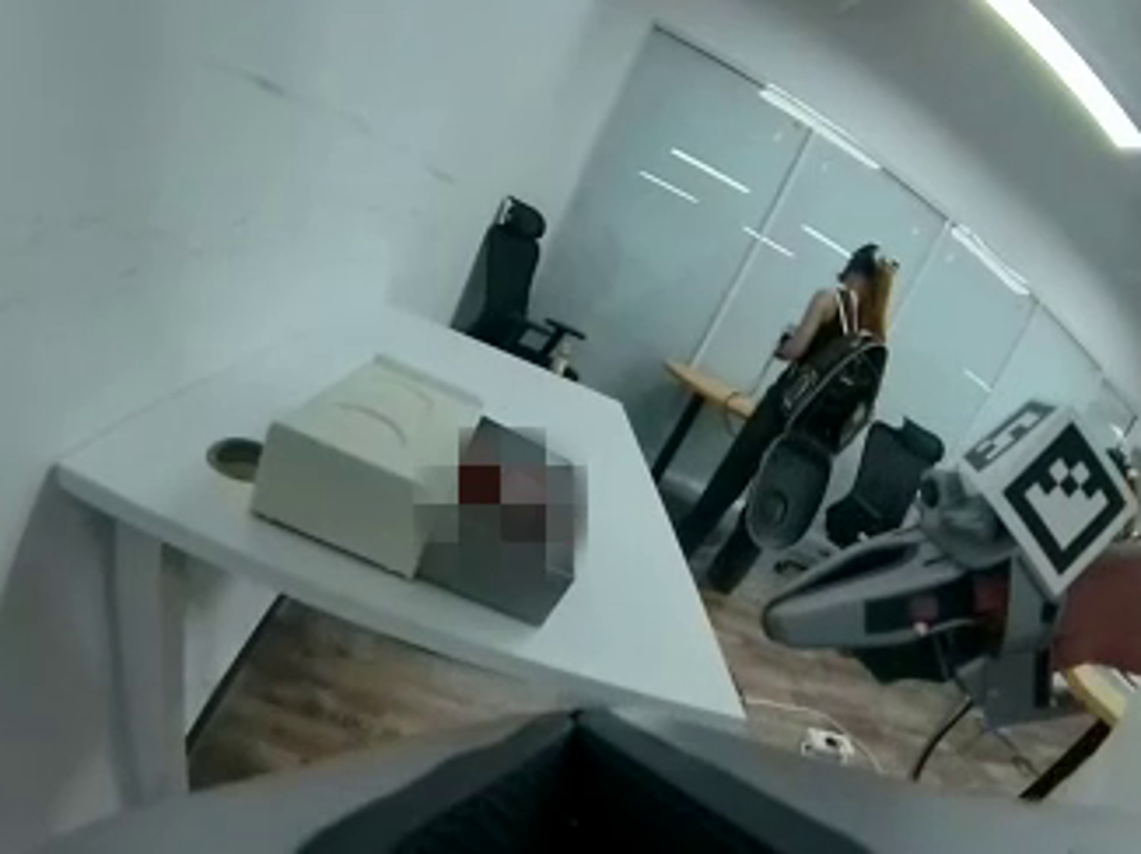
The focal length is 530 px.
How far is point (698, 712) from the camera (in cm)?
40.2
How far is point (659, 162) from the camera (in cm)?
241.3
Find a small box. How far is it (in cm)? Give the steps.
Pixel: (358, 463)
Opposite edges: (278, 416), (449, 488)
Size in the image = √((449 - 278)² + (488 - 416)²) = 186 px
Actual size ≈ 13.5 cm
Distance from the camera = focal length × actual size / size in the image = 530 × 13.5 / 186 = 38.5 cm
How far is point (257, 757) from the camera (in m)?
0.825
